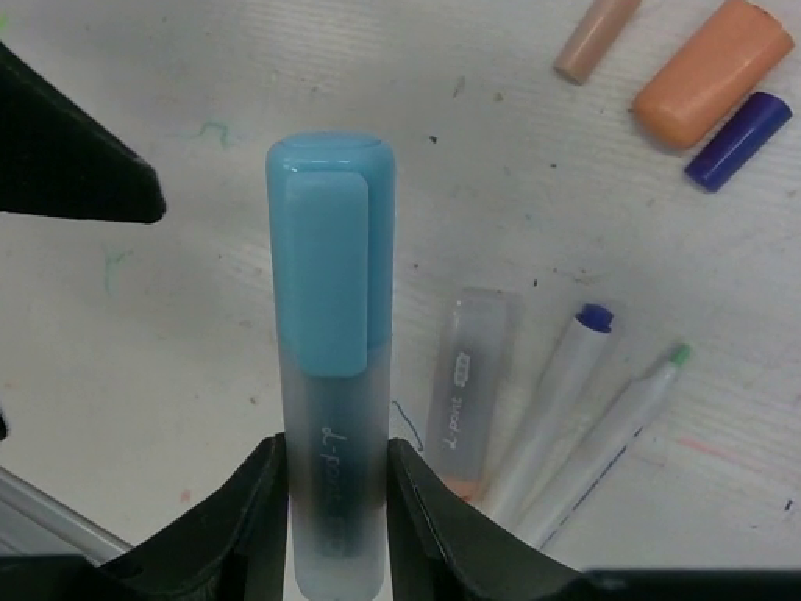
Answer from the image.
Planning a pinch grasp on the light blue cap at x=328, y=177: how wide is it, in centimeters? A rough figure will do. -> 2 cm.
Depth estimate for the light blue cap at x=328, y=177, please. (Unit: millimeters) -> 104 mm.
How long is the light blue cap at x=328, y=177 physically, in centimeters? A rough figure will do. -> 5 cm.
